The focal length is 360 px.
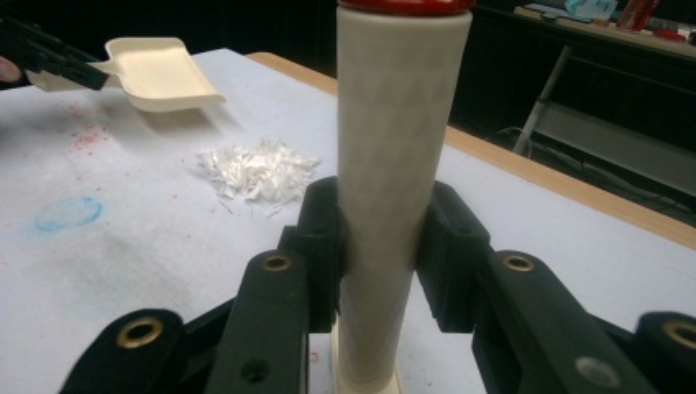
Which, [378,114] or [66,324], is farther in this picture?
[66,324]

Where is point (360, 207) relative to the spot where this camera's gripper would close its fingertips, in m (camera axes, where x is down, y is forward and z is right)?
(-0.006, -0.026, -0.006)

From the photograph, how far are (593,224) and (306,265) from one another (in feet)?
1.376

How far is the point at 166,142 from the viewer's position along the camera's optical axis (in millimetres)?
414

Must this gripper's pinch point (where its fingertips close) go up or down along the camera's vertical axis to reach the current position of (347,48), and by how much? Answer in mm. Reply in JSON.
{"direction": "up", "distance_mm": 37}

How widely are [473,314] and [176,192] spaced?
334mm

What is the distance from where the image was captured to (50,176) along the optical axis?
0.346 m

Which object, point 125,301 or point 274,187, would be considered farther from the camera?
point 274,187

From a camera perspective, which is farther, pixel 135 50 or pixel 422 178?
pixel 135 50

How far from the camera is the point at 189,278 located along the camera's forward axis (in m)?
0.273

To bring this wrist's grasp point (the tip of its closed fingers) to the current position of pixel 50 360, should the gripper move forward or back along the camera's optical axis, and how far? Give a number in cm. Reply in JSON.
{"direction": "forward", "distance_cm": 10.4}

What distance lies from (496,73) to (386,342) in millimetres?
1782

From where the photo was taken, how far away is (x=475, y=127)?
72.84 inches

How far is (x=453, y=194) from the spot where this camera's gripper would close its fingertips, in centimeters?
2.7

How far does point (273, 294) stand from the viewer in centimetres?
6.4

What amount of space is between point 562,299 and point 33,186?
43.0 centimetres

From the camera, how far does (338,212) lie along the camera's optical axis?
0.305ft

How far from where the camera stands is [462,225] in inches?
3.16

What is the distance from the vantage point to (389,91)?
6.8 centimetres

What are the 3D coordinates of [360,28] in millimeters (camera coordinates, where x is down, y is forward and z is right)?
(-30, 64, 2)

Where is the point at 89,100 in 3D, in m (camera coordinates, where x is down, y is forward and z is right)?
(-0.129, 0.470, -0.342)

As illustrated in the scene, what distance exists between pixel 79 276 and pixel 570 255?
424mm

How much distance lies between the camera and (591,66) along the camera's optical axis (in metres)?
1.339

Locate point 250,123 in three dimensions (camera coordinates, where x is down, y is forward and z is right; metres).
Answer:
(-0.098, 0.472, -0.128)

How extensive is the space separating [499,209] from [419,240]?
12.96 inches

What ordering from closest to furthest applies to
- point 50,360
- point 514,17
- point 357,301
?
point 357,301 → point 50,360 → point 514,17

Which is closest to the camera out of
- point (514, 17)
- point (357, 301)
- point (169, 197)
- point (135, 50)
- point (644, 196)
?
point (357, 301)
